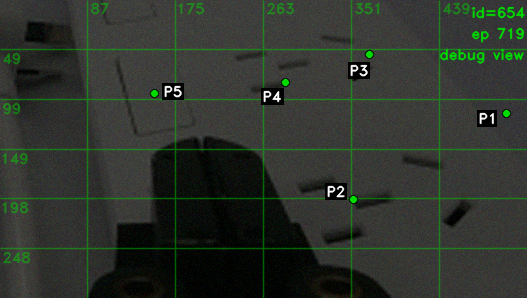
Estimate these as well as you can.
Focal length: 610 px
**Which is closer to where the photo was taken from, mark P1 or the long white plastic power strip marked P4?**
the long white plastic power strip marked P4

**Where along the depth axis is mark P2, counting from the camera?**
12.5 centimeters

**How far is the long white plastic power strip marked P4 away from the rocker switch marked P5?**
3.1 centimeters

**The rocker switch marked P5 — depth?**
14.2 centimeters

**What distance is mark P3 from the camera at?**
15.8 centimeters

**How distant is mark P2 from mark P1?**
8.0 centimeters

